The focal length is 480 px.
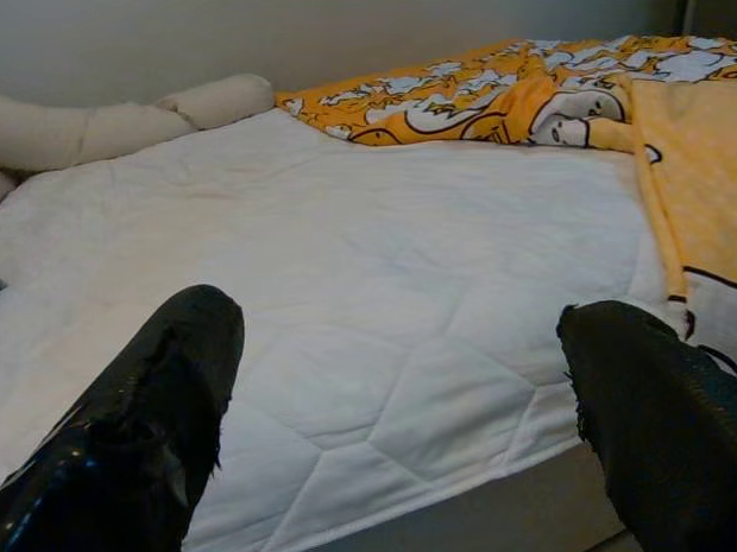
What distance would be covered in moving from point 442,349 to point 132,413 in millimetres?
372

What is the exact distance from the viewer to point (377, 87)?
4.147 feet

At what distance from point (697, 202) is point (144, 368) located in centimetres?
56.7

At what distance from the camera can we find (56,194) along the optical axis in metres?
0.98

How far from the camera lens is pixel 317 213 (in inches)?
26.67

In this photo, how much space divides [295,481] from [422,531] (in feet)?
0.38

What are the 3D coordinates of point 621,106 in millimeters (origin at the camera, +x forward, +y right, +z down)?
(659, 348, -234)

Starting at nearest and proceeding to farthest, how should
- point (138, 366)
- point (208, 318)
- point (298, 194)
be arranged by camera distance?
point (138, 366) < point (208, 318) < point (298, 194)

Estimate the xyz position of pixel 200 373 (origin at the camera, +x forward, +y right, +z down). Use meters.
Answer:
(0.076, -0.027, 0.016)

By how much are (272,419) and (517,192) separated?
16.33 inches

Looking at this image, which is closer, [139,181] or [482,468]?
[482,468]

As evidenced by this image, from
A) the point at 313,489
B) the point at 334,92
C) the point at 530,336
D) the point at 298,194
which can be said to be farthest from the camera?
the point at 334,92

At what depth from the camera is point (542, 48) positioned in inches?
51.04

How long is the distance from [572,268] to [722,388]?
1.413ft

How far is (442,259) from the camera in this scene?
1.698 feet

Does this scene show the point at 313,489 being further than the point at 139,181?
No

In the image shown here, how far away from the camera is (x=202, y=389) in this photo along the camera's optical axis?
0.08 m

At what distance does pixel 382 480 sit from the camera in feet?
1.21

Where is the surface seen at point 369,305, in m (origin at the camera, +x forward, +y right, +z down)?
(0.472, 0.000, 0.029)

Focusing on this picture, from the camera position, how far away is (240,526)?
13.58 inches

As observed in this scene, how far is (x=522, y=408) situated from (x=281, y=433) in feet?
0.65

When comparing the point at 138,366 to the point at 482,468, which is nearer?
the point at 138,366

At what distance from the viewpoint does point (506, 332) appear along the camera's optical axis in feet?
1.39
